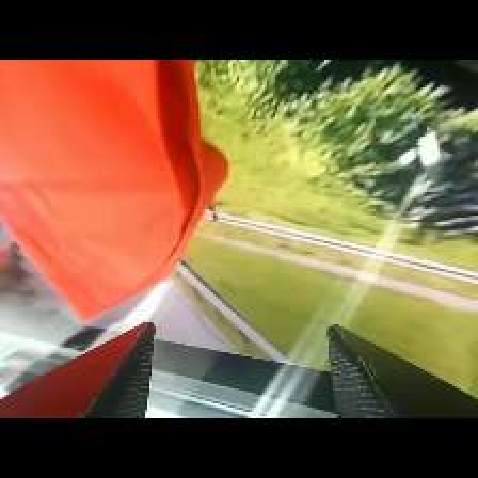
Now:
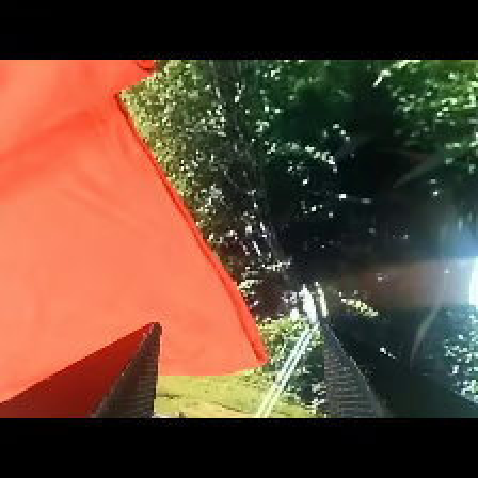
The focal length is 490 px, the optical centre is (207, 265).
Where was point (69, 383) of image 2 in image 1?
on the gripper
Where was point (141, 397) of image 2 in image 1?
on the gripper
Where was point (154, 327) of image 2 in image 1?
on the gripper
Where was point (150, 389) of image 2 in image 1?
on the gripper
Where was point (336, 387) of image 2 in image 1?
on the gripper
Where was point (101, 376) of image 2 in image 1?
on the gripper
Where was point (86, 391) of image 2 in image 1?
on the gripper
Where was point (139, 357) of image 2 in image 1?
on the gripper
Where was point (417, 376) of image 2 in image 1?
on the gripper
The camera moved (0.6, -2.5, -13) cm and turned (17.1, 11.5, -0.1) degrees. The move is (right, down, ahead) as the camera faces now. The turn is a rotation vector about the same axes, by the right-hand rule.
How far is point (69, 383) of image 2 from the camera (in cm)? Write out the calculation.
Match in image 1: it moves with the camera, so can't triangulate
Depth ~ 11.6 cm
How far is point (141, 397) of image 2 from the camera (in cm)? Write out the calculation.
Match in image 1: it moves with the camera, so can't triangulate
Depth ~ 14.8 cm
